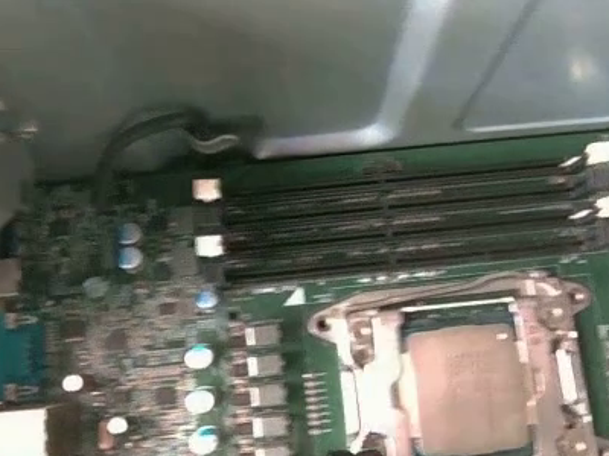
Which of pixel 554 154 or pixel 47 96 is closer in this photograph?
pixel 47 96

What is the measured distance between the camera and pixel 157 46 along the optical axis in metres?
0.152

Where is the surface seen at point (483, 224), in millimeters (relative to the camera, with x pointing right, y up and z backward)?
(67, 1, -224)

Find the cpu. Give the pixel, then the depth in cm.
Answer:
(466, 386), 20.7 cm

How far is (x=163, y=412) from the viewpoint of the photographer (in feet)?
0.700

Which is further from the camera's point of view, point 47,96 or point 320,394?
point 320,394

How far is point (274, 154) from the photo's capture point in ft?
0.765

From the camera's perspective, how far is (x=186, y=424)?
0.697 ft

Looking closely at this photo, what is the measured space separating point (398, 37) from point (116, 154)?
0.096 m

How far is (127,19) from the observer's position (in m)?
0.139

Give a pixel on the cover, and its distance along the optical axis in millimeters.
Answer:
(554, 380), 208 millimeters

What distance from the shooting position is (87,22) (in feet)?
0.450

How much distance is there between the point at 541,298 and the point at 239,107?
0.126 meters

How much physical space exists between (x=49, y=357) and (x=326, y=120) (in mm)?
131

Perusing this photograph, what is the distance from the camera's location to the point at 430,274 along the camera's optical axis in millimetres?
222

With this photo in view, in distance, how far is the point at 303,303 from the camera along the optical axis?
0.221 meters

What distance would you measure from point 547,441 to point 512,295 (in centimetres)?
5.1

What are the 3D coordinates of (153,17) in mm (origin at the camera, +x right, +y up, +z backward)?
(-35, 49, -140)

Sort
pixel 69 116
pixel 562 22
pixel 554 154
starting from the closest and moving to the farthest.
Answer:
1. pixel 562 22
2. pixel 69 116
3. pixel 554 154
